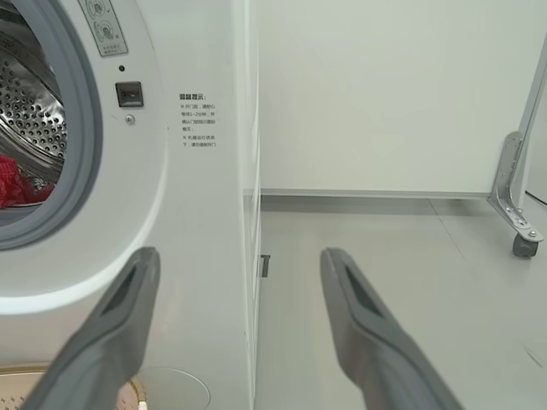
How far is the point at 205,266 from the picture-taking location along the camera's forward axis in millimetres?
374

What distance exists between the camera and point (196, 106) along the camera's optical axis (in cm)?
30.2

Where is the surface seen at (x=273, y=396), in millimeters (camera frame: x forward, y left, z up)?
(565, 0, -264)

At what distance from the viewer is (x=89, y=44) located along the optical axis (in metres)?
0.293

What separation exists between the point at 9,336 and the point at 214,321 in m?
0.232

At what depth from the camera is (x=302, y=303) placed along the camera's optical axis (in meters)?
0.739

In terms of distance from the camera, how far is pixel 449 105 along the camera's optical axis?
87.3cm

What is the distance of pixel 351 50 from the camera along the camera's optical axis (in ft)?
2.690

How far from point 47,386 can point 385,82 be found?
87.3 cm

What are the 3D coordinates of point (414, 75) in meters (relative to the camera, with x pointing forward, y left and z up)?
(0.843, -0.267, 0.249)

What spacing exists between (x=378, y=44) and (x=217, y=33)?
2.010 ft

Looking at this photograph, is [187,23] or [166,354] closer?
[187,23]

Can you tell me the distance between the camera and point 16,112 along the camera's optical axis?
0.621 m

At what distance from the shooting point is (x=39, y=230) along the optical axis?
0.365 metres

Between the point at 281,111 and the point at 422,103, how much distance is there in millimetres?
280

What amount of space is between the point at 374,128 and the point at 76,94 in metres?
0.700

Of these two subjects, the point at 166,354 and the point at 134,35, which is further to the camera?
the point at 166,354

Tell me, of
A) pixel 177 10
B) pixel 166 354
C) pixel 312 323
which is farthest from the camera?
pixel 312 323

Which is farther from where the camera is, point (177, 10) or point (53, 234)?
point (53, 234)

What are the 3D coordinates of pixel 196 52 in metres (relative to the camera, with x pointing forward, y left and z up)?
(0.284, 0.054, 0.106)

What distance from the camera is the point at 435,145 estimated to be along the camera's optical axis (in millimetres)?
919

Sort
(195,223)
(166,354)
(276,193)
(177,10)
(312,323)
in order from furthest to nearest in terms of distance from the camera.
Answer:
(276,193) > (312,323) > (166,354) > (195,223) > (177,10)

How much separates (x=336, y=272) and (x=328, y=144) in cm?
84.8
